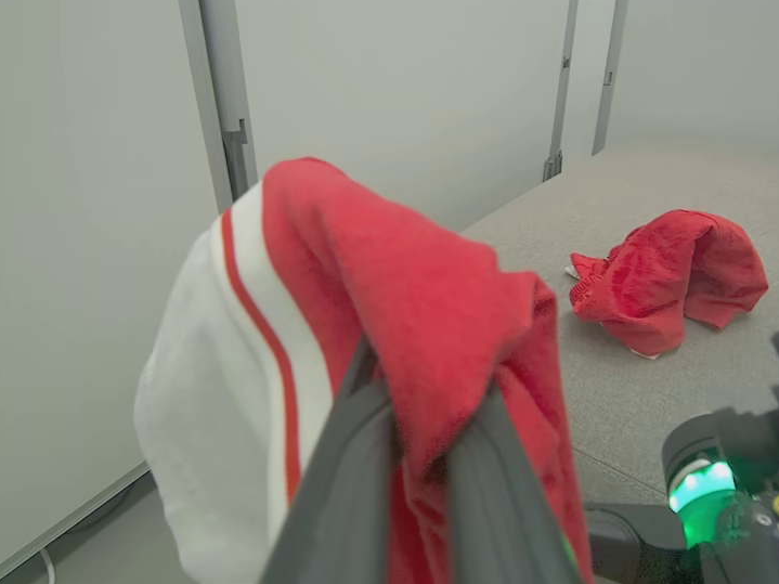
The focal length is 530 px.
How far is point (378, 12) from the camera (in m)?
0.864
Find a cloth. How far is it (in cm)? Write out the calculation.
Location: (683, 271)
Edges: (582, 319), (752, 244)
Span in pixels = √((752 - 582)² + (319 - 244)²) = 186 px
Actual span ≈ 16.8 cm
Distance = focal length · actual span / span in pixels = 530 · 16.8 / 186 = 47.9 cm
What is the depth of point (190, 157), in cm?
67.3
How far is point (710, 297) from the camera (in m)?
0.518
